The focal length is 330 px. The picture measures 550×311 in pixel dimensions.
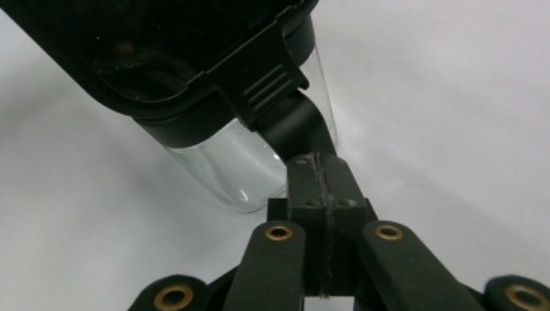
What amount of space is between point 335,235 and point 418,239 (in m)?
0.018

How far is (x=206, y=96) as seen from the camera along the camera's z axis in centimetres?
10.0

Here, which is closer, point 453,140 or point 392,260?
point 392,260

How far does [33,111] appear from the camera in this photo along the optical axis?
0.285m

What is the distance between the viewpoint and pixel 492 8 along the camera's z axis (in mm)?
195

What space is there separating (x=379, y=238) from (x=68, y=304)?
0.182 m

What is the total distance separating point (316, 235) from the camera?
0.076m

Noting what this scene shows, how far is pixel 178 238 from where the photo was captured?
0.178 meters

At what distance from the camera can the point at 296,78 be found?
0.322 ft

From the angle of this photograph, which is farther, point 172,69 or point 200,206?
point 200,206

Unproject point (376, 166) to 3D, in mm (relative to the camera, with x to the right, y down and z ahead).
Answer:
(52, 5, 164)

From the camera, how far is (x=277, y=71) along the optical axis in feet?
0.320

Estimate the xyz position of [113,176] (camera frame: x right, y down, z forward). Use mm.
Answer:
(-106, 14, 217)

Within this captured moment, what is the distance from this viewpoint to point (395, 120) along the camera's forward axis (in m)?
0.174

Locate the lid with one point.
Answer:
(158,51)

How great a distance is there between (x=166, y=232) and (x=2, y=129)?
209 mm

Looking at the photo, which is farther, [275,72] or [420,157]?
[420,157]

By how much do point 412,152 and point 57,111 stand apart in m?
0.275
